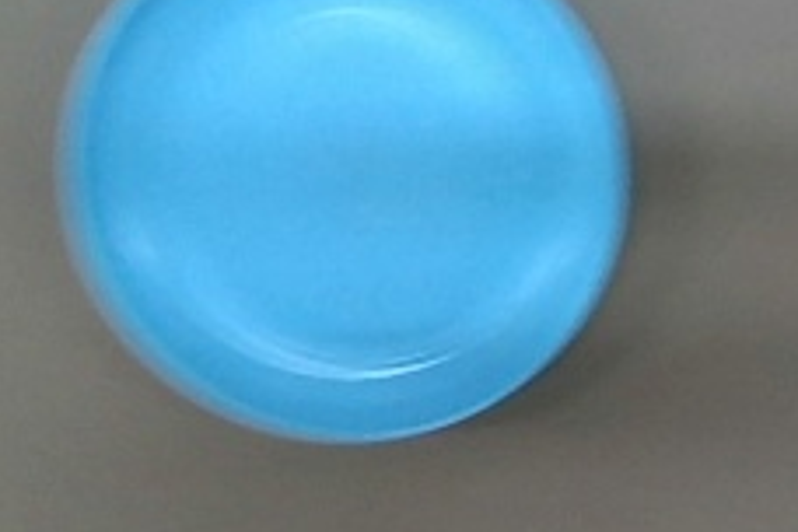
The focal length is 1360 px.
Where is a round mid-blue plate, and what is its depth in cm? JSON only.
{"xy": [344, 127], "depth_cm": 50.0}
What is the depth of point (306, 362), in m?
0.508
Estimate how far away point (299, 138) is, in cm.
50.0
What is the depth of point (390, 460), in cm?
52.8
